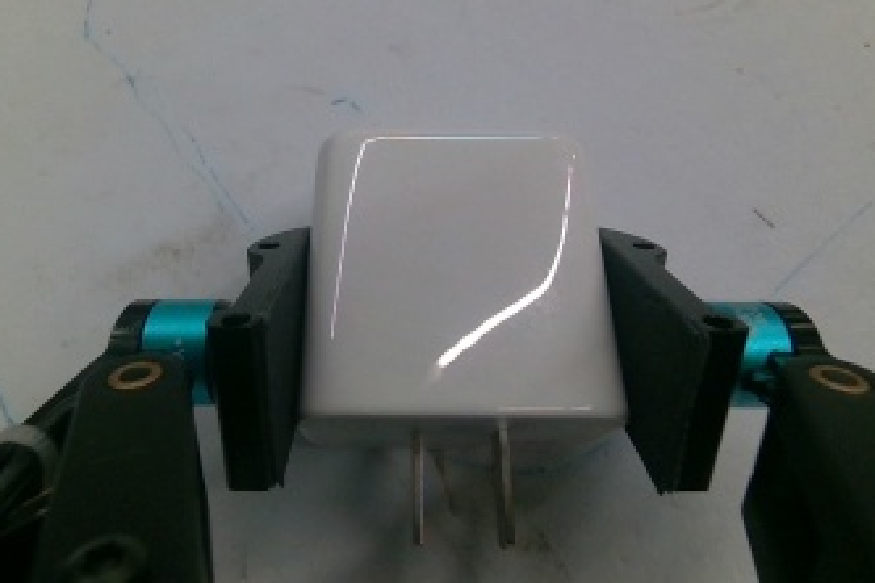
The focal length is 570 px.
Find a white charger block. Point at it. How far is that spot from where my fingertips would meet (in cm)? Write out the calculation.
Where the fingertips would meet: at (451, 300), depth ≈ 11.2 cm
White charger block: at (463, 340), depth ≈ 7.9 cm
Forward = object depth - fingertip depth = 7.9 - 11.2 = -3.3 cm
Right of the fingertips ≈ -0.2 cm
Down from the fingertips ≈ 0.4 cm
Total distance = √(forward² + right² + down²) = √((-3.3)² + (-0.2)² + 0.4²) = 3.3 cm
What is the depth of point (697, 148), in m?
0.129
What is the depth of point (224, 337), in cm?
6.7
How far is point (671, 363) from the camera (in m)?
0.071
